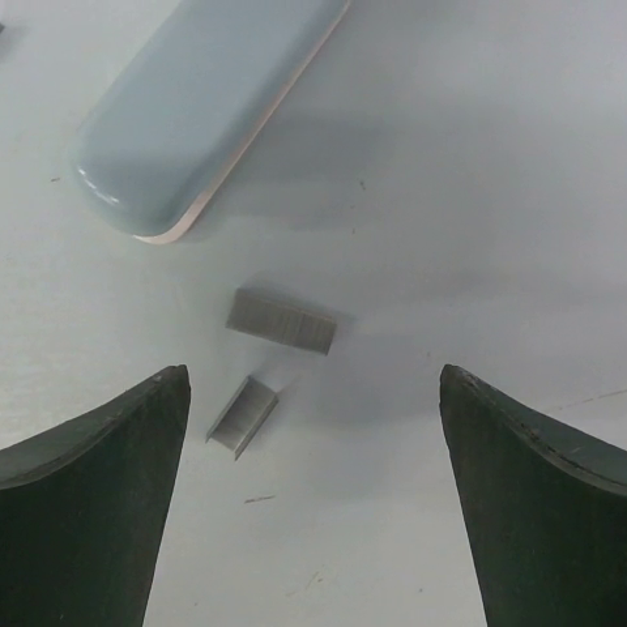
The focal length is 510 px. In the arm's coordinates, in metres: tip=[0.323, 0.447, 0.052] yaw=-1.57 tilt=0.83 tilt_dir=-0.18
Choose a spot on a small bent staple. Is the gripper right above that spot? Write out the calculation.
Small bent staple: pixel (254, 401)
Spot straight below the gripper: (297, 358)
Error right in the picture ≈ -0.016 m
Error up in the picture ≈ -0.014 m
Picture right, in the arm's axes = (cos(yaw), sin(yaw)) = (cos(-1.57), sin(-1.57)) = (0.001, -1.000)
Picture up, in the arm's axes = (-sin(yaw), cos(yaw)) = (1.000, 0.001)
Move = error right * picture right + error up * picture up = -0.016 * (0.001, -1.000) + (-0.014) * (1.000, 0.001) = (-0.014, 0.016) m
New position = tip + move = (0.323, 0.447) + (-0.014, 0.016) = (0.309, 0.463) m
Length of the move = sqrt((-0.014)^2 + 0.016^2) = 0.021 m
Lined up (within 0.02 m)? 0.021 >= 0.02, so no
